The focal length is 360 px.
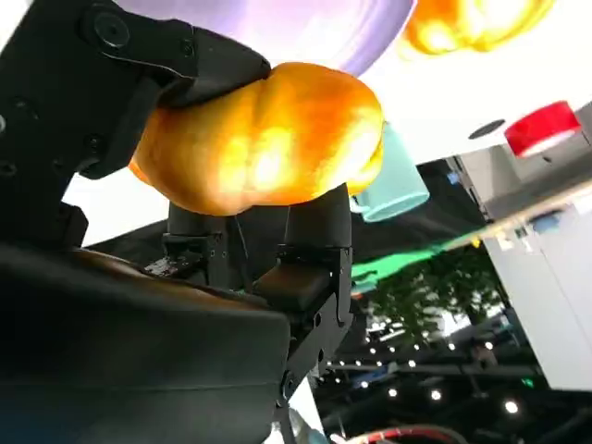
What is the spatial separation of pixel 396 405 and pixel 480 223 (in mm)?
3289

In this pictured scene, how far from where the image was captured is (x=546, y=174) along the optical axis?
1.586 m

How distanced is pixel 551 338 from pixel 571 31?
2372mm

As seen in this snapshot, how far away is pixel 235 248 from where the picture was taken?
0.839 m

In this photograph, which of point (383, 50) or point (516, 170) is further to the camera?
point (516, 170)

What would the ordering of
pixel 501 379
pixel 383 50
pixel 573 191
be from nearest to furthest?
pixel 383 50, pixel 573 191, pixel 501 379

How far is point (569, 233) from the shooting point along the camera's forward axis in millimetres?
1826

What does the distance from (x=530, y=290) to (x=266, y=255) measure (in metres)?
2.006

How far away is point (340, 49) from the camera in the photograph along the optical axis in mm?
248

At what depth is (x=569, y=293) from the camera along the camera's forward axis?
6.406 feet

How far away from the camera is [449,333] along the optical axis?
387.3 centimetres

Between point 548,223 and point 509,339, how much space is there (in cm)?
221.1

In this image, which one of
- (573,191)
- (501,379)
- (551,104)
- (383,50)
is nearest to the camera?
(383,50)

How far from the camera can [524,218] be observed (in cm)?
171.9

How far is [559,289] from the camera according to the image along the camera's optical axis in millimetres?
1997

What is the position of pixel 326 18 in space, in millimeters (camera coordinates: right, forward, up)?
(19, 225, 130)

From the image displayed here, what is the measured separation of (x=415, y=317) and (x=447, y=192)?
3.220 meters

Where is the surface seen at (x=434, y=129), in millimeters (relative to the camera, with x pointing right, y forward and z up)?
(182, 478, 127)

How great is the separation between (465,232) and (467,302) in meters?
3.121

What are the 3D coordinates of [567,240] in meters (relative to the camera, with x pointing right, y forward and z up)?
(1.399, 1.851, -0.079)

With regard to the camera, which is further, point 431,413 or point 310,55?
point 431,413

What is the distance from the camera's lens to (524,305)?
2236 millimetres

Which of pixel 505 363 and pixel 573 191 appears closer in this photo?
pixel 573 191
